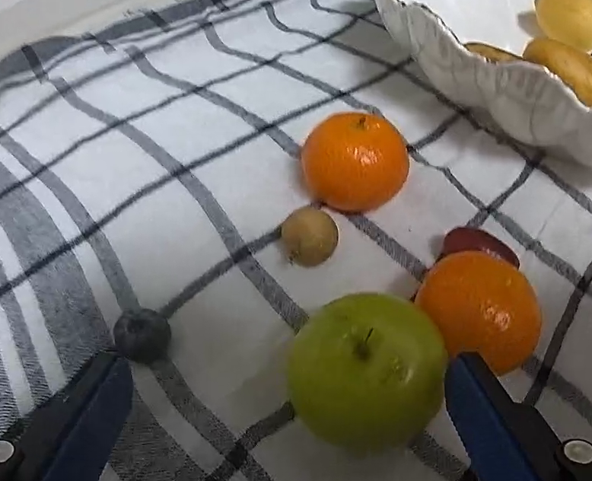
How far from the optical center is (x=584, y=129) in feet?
0.601

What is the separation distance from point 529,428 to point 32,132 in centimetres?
29.4

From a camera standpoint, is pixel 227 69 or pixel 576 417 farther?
pixel 227 69

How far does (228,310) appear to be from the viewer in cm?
18.0

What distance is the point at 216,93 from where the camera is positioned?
27.5cm

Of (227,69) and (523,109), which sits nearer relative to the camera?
(523,109)

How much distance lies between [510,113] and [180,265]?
0.169 meters

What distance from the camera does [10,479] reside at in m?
0.061

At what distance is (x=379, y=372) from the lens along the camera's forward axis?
0.120m

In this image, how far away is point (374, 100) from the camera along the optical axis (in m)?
0.271

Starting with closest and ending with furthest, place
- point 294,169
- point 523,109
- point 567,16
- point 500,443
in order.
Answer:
point 500,443
point 523,109
point 294,169
point 567,16

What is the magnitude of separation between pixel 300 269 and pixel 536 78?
13.0 centimetres

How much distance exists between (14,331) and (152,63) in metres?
0.206

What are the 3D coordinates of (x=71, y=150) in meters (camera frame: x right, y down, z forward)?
(-0.128, -0.051, 0.243)

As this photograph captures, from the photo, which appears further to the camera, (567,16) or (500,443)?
(567,16)

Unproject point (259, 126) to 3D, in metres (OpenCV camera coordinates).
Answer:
(-0.020, -0.063, 0.254)

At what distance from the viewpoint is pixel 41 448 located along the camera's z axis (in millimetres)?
69

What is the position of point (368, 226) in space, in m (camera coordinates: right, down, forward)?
(0.032, -0.006, 0.208)

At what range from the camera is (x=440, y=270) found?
154 mm

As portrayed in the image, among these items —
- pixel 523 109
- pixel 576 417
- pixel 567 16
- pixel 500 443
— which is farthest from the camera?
pixel 567 16

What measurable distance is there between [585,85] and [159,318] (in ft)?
0.883

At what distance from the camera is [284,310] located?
0.181 metres

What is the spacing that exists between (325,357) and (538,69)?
14.5cm
